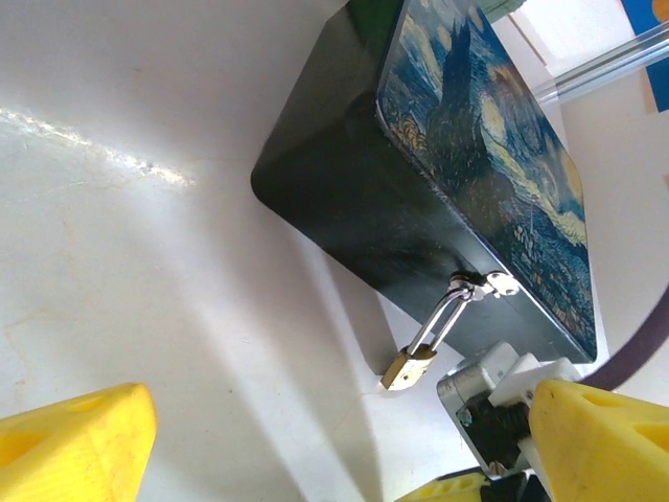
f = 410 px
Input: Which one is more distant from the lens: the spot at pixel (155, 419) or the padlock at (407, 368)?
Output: padlock at (407, 368)
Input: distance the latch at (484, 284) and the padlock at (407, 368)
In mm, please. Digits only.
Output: 64
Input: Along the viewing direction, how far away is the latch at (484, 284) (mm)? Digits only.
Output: 218
